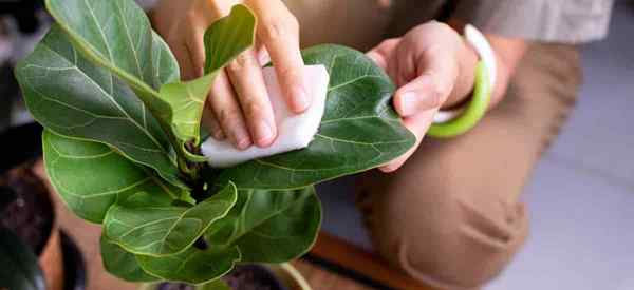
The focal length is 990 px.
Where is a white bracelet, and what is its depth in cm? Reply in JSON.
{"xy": [485, 59], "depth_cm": 74.1}
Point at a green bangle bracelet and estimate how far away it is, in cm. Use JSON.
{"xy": [469, 110], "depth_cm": 75.1}
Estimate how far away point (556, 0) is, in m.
0.815
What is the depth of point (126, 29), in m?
0.481
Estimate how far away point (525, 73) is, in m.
0.909
